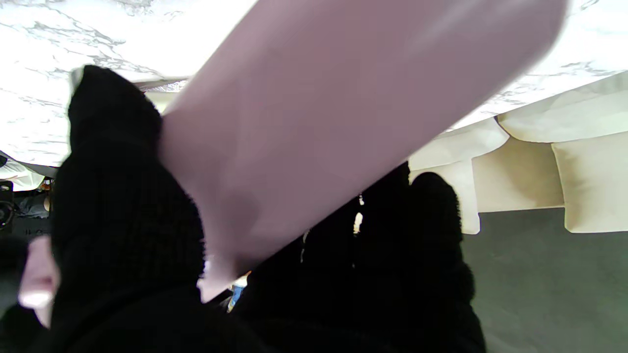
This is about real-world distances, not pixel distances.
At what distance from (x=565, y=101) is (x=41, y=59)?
70.9cm

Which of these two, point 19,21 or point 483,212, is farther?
point 483,212

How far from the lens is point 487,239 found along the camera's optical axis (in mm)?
494

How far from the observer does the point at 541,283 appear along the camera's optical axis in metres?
0.428

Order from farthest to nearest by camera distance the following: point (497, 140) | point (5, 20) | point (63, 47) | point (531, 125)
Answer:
point (497, 140), point (531, 125), point (63, 47), point (5, 20)

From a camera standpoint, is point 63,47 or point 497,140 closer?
point 63,47

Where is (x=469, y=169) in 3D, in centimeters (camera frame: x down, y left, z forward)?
(-3.7, -32.3, 53.5)

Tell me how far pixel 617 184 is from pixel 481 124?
0.699ft

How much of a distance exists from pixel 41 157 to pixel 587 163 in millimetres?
1111

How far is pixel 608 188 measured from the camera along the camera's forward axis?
38.5cm

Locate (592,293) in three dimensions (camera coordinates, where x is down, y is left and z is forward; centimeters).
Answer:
(15.5, -41.8, 38.5)

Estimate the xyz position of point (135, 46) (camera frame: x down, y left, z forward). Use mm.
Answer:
(-141, 173, 265)

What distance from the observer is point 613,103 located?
37.7 cm

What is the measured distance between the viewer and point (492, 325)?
463 mm

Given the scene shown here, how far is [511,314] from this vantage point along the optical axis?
0.448 metres

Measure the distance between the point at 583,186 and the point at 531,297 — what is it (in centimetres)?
19.4

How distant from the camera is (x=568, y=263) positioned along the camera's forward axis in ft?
1.345

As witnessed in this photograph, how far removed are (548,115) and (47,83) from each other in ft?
2.401

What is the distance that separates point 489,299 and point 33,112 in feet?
2.682

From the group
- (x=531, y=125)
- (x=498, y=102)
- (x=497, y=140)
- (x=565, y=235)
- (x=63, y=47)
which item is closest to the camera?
(x=63, y=47)

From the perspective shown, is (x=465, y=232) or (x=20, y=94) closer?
(x=20, y=94)

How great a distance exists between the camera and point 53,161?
26.88 inches

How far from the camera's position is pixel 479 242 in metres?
0.502
